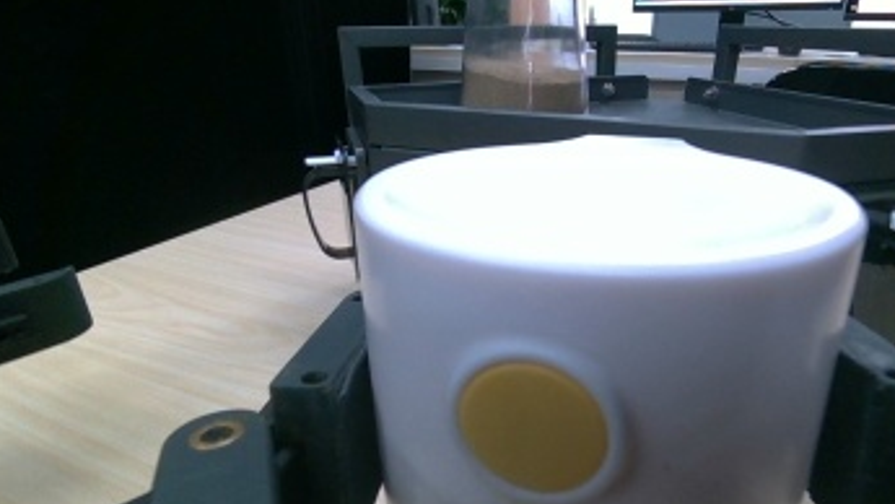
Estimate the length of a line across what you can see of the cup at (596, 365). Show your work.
True size ~ 5.7 cm
Opposite edges: (372, 365), (831, 365)
Size in the image = 831 - 372 = 459 px
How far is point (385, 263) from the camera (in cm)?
6.5
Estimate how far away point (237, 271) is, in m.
0.463
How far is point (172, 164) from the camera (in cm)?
140.0
